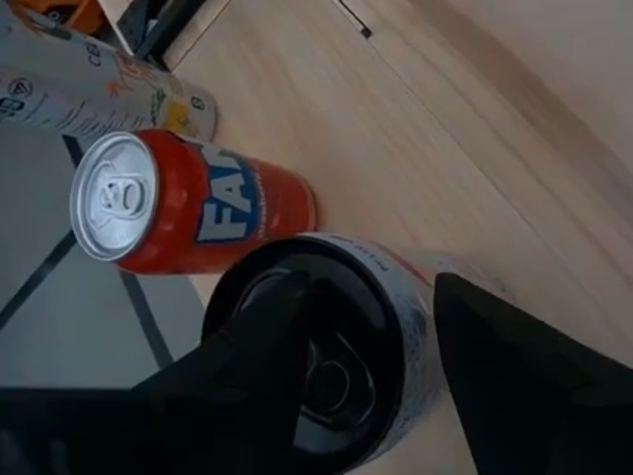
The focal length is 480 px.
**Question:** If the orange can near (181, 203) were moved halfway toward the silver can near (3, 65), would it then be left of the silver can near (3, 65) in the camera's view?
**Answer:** no

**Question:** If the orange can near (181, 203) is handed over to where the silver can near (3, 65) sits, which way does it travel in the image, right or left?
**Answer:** left

